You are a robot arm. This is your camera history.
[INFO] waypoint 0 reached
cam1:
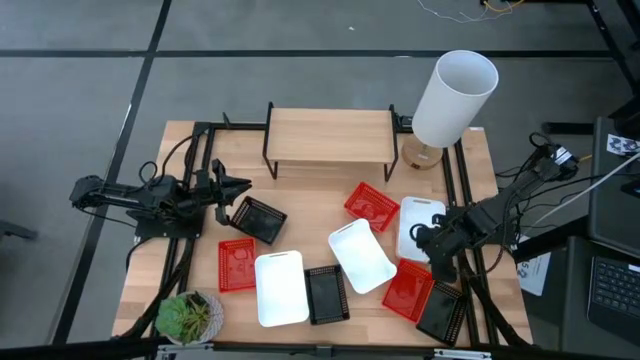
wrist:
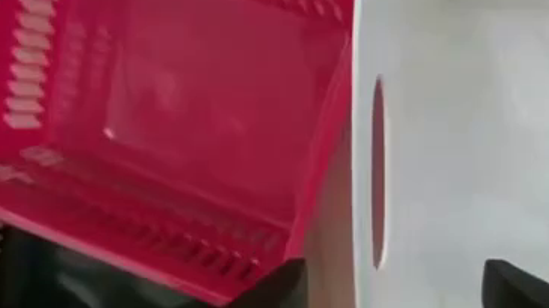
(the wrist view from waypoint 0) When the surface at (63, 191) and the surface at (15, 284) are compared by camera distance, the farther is the surface at (15, 284).
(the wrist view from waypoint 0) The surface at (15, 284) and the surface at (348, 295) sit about 0.175 meters from each other.
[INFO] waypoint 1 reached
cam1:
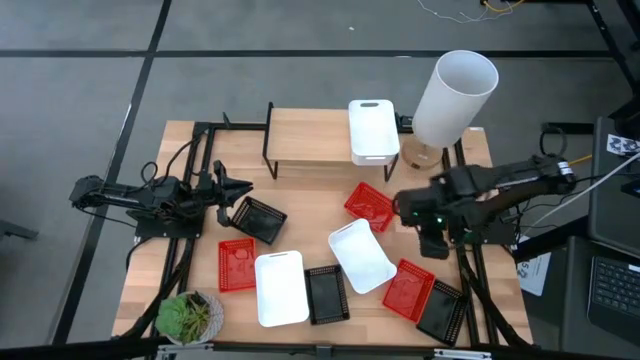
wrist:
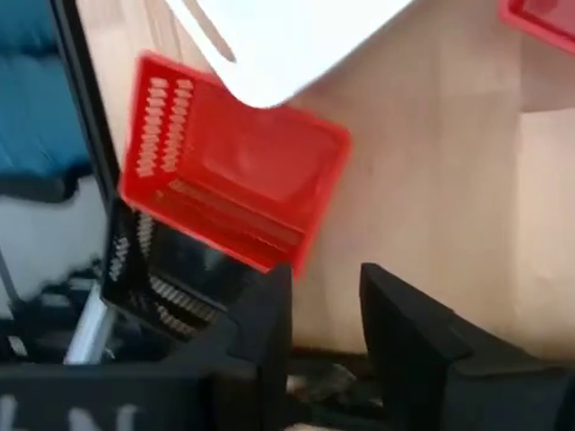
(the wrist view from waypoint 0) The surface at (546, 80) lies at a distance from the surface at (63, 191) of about 0.201 meters.
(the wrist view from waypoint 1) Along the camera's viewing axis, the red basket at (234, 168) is 0.327 meters out.
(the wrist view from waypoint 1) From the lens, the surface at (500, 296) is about 0.284 meters away.
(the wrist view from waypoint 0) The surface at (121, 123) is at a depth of 0.239 meters.
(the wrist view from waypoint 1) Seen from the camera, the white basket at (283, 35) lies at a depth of 0.276 meters.
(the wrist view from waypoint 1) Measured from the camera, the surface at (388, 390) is 0.085 meters away.
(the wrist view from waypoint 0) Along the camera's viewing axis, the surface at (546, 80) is 0.179 meters out.
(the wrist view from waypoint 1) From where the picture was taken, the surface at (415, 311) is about 0.076 meters away.
